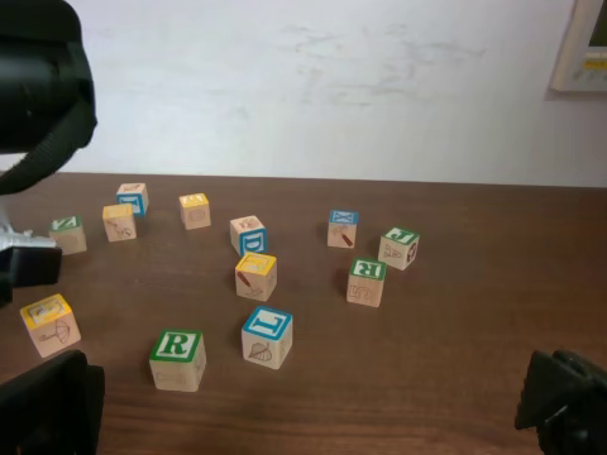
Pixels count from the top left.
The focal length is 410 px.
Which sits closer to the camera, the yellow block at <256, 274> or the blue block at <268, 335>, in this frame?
blue block
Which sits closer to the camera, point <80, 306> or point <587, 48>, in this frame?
point <80, 306>
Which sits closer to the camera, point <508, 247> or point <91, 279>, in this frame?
point <91, 279>
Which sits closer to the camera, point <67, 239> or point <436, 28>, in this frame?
point <67, 239>
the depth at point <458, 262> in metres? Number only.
0.460
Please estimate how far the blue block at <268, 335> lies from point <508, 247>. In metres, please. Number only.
0.332
